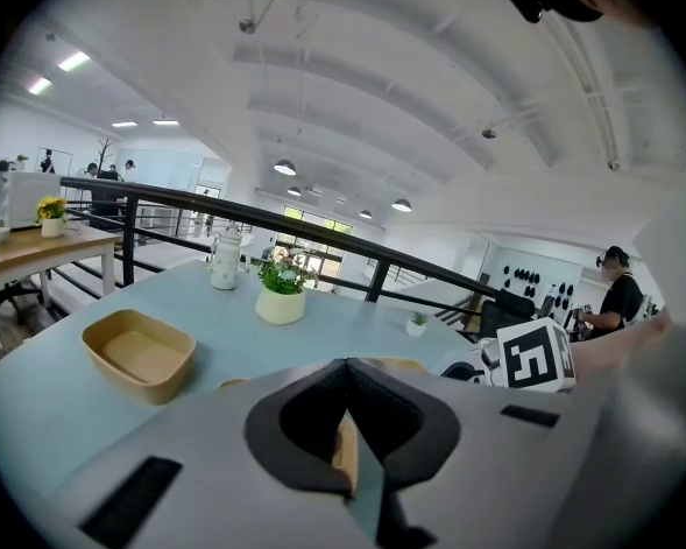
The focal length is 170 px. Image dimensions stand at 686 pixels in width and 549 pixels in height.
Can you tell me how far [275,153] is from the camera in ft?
15.280

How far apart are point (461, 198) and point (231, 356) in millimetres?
5505

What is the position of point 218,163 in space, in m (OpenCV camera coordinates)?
(-3.538, -3.136, 3.880)

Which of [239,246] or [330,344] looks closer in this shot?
[330,344]

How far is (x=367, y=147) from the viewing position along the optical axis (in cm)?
383.4

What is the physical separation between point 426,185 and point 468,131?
92.20 inches

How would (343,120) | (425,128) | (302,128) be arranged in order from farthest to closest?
(302,128) → (343,120) → (425,128)

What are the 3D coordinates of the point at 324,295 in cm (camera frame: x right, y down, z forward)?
(-7.6, 8.5, 70.9)

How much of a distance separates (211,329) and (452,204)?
18.321 ft

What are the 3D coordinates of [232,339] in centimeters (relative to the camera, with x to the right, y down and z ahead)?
(-21.4, 12.7, 29.8)

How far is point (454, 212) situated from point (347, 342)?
17.140 feet

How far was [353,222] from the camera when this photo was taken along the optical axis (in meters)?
6.379

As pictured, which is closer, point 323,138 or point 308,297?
point 308,297

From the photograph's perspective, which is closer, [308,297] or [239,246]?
[239,246]

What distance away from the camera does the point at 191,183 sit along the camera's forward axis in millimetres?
3751

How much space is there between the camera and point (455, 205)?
4.184 meters

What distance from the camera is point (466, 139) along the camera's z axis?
256.9cm

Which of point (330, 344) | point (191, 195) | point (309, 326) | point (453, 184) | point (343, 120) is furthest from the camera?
point (453, 184)

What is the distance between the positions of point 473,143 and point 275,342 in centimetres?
456.5

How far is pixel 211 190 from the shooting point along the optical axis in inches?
162.52

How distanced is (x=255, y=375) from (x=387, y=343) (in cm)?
35.8

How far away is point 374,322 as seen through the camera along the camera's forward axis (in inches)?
23.51

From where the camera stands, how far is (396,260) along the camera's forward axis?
0.894 metres
